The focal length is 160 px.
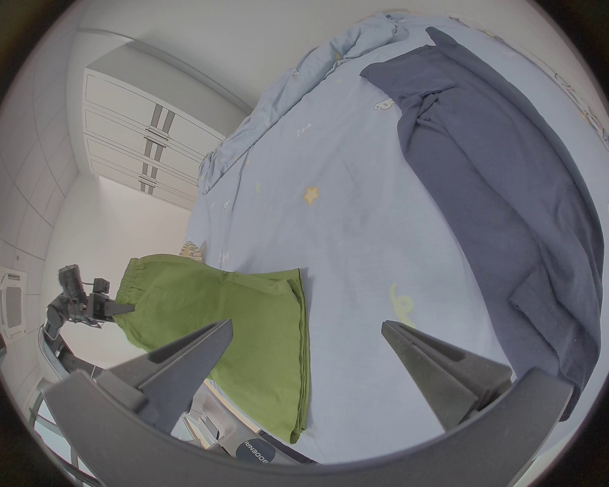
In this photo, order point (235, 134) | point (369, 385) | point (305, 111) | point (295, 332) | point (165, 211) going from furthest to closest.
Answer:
point (165, 211) > point (235, 134) > point (305, 111) > point (295, 332) > point (369, 385)

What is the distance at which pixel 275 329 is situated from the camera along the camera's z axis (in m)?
0.246

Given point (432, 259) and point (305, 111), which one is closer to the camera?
point (432, 259)

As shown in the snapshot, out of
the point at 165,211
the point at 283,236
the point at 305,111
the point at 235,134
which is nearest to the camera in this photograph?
the point at 283,236

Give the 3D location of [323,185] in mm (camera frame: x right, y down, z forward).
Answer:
(35, -104, 284)

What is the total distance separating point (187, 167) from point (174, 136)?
0.411 metres

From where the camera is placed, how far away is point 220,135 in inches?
43.95

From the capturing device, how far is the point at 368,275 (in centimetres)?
19.0

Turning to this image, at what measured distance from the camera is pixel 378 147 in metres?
0.227

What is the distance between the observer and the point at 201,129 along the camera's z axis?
1.025 meters

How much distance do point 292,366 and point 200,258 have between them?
57.0cm

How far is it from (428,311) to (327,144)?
1.103 feet

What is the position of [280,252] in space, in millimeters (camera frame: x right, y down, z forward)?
(-43, 18, 307)

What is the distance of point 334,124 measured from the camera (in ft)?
1.033

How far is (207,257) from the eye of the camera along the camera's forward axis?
0.579 m

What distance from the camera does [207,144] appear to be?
1175 mm

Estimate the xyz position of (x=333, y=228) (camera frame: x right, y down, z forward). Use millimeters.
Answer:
(45, -22, 243)

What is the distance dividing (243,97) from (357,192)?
1.765m

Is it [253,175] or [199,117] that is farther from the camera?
[199,117]

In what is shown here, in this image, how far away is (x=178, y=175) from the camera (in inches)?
58.55

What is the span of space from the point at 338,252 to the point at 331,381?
0.572 ft

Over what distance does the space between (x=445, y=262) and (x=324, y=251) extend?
15.6cm

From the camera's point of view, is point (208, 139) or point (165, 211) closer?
point (208, 139)
